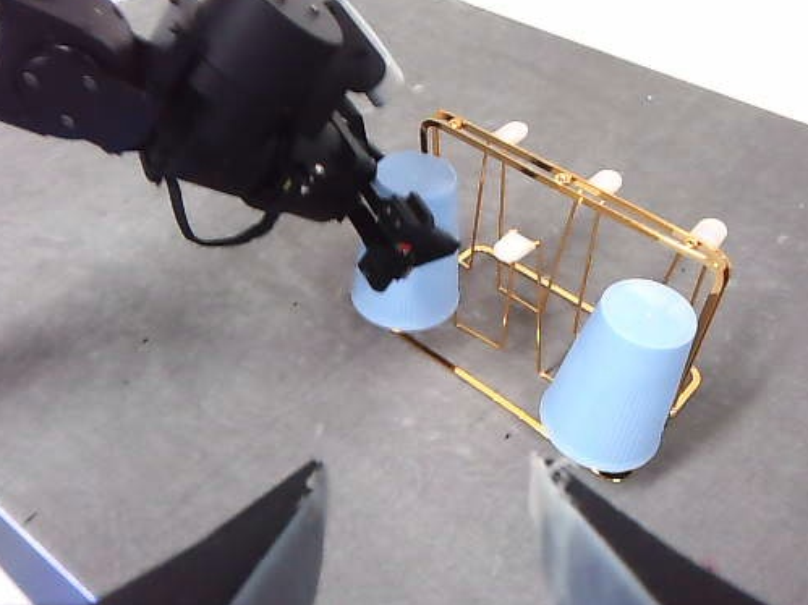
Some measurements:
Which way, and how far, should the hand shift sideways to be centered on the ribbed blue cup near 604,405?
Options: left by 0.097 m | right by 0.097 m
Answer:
right by 0.097 m
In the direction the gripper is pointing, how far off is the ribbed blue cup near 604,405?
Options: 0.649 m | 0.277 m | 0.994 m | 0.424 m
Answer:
0.277 m
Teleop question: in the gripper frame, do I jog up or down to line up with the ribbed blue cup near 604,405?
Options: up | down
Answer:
down
